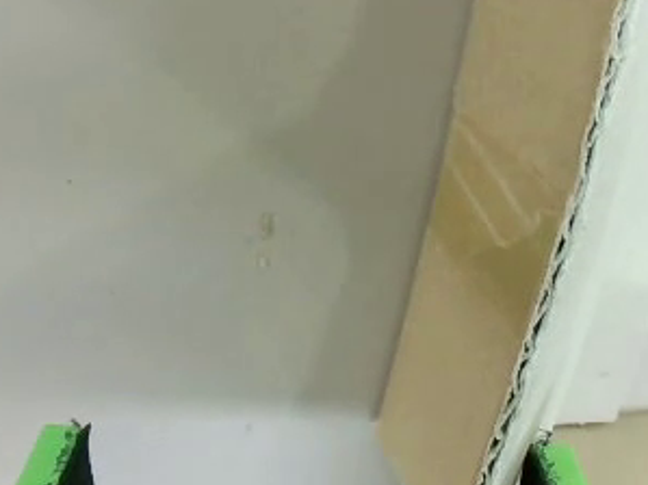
1. Is it the point at column 40, row 362 or the point at column 89, row 33 that's farther from the camera?
(A) the point at column 40, row 362 (B) the point at column 89, row 33
A
2. Which is more close to camera, the point at column 373, row 148 or the point at column 532, row 92?
(A) the point at column 532, row 92 (B) the point at column 373, row 148
A
3. I want to know how far the point at column 417, row 31 is from the point at column 352, row 133.
(A) 9 centimeters (B) 6 centimeters (C) 12 centimeters (D) 4 centimeters
D
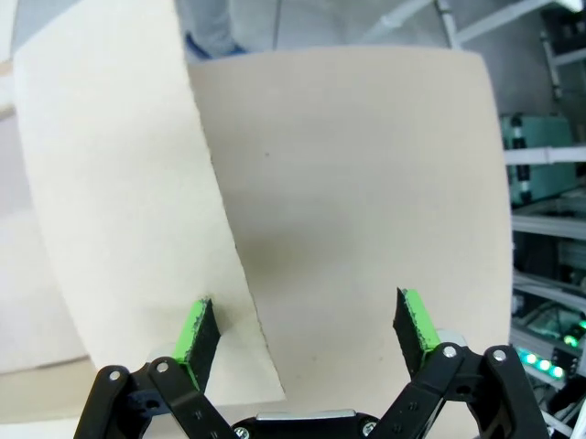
4. Is it the point at column 61, row 60 or the point at column 371, row 354 that's farther from the camera?
(A) the point at column 371, row 354 (B) the point at column 61, row 60
A
5. Which is more close to camera, the point at column 40, row 294 or the point at column 161, row 424?
(A) the point at column 161, row 424 (B) the point at column 40, row 294
B
6. I want to know how far the point at column 275, row 403 is from the point at column 371, row 354.
(A) 12 centimeters (B) 18 centimeters
A
